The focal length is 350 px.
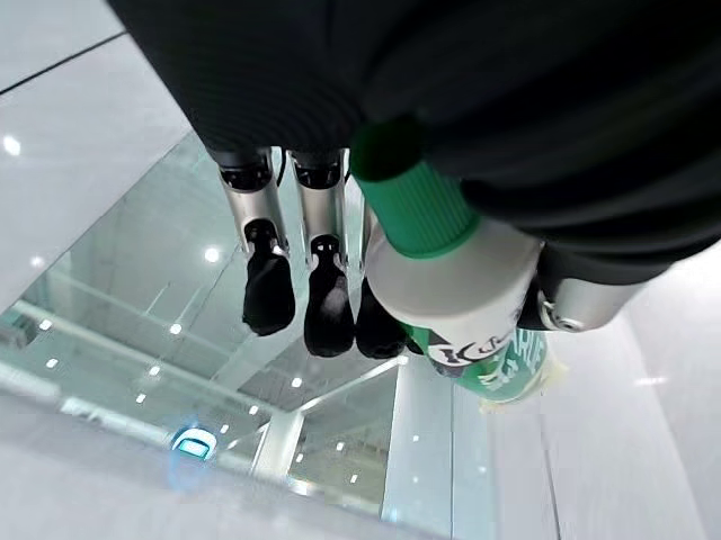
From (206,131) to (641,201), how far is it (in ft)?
0.291

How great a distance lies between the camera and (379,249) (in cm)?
9.7

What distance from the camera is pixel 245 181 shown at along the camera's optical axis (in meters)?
0.135

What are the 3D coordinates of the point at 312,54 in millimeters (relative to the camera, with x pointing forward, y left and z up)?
(51, 8, 35)

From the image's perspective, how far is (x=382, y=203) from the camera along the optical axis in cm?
7.6

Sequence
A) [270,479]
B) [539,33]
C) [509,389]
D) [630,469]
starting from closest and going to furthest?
[539,33] < [509,389] < [270,479] < [630,469]

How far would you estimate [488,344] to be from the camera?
10.0 centimetres

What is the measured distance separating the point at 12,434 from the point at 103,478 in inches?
3.75

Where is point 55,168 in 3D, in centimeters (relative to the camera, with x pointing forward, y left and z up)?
(49.3, 43.9, 17.6)

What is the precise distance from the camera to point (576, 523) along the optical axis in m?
0.728

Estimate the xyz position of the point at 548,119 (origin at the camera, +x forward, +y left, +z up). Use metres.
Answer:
(0.045, -0.023, 0.022)

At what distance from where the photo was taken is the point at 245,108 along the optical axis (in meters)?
0.071

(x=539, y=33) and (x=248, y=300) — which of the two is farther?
(x=248, y=300)

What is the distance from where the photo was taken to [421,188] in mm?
72

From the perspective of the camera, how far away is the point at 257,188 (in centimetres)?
14.1

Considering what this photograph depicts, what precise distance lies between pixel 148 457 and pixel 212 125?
451 millimetres

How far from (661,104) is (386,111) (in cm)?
3.5

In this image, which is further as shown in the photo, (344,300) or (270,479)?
(270,479)

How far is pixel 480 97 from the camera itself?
4.7cm

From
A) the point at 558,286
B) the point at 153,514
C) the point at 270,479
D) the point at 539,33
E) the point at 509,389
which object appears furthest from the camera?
the point at 270,479

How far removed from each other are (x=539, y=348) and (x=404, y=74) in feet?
0.391

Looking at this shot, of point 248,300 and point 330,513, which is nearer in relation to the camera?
point 248,300

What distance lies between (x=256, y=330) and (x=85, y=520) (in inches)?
15.12
